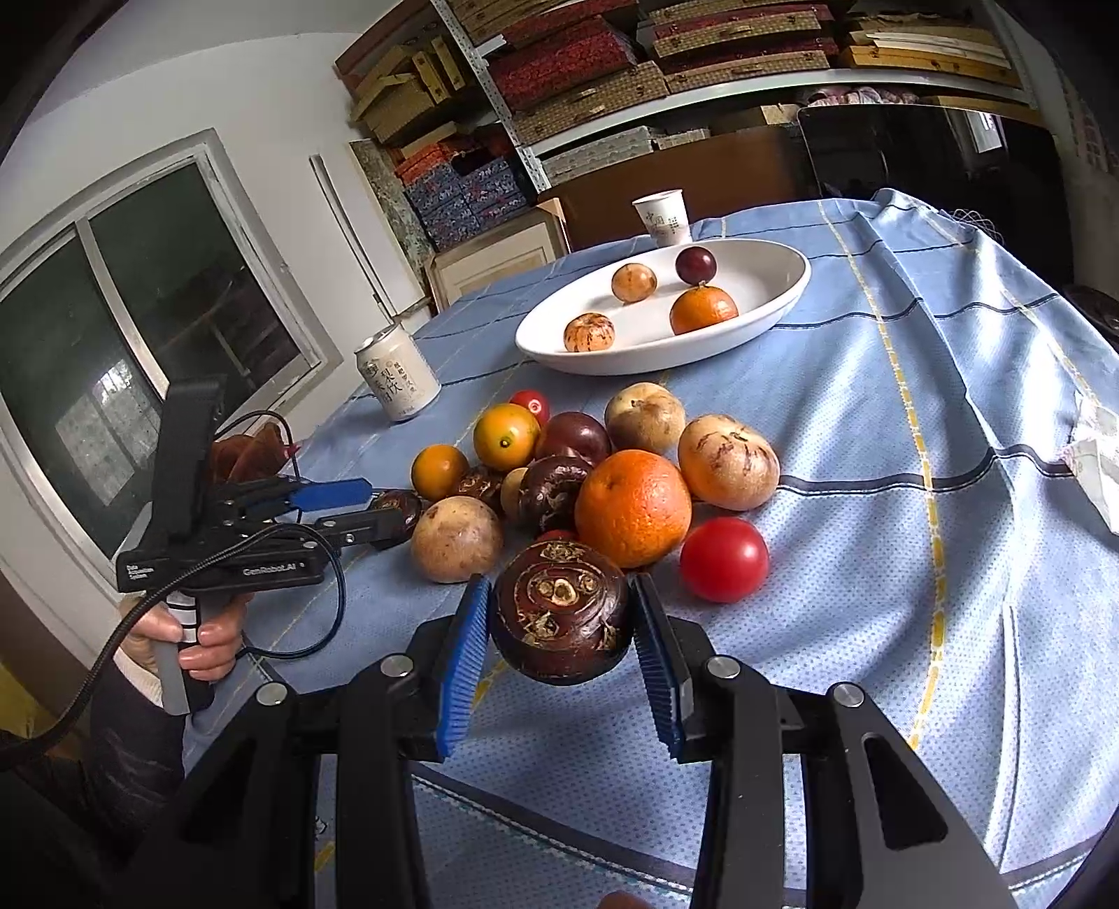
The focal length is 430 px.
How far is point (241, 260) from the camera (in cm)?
107.7
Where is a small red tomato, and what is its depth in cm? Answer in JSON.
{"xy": [724, 556], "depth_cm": 13.6}
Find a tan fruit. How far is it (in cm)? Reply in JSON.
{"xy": [647, 418], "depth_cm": 20.8}
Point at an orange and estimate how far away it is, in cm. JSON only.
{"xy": [507, 433], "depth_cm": 22.2}
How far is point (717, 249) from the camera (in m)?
0.378
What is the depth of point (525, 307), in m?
0.572
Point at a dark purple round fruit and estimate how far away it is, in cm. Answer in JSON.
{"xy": [697, 266], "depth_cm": 35.1}
